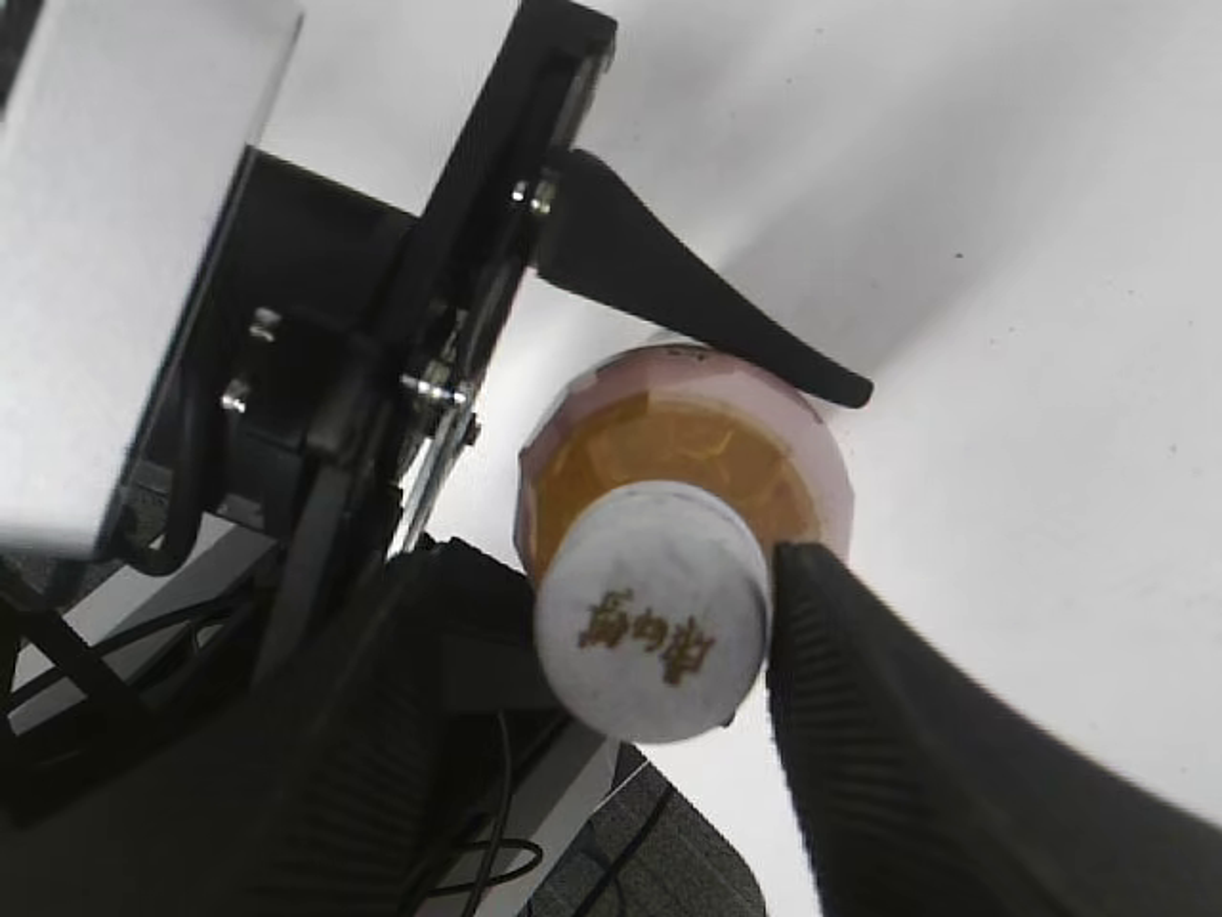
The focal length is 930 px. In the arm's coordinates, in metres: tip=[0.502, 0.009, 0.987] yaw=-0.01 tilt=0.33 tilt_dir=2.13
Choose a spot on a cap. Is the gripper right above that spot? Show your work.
Cap: at (653, 608)
Where the gripper would land: (606, 619)
Error right in the picture ≈ 0.007 m
Error up in the picture ≈ 0.004 m
Picture right, in the arm's axes = (cos(yaw), sin(yaw)) = (cos(-0.01), sin(-0.01)) = (1.000, -0.010)
Picture up, in the arm's axes = (-sin(yaw), cos(yaw)) = (0.010, 1.000)
Move = error right · picture right + error up · picture up = 0.007 · (1.000, -0.010) + 0.004 · (0.010, 1.000) = (0.007, 0.004) m
New position = tip + move = (0.502, 0.009) + (0.007, 0.004) = (0.509, 0.013) m
Distance to move = √(0.007² + 0.004²) = 0.008 m
Lined up (within 0.02 m)? 0.008 < 0.02, so yes
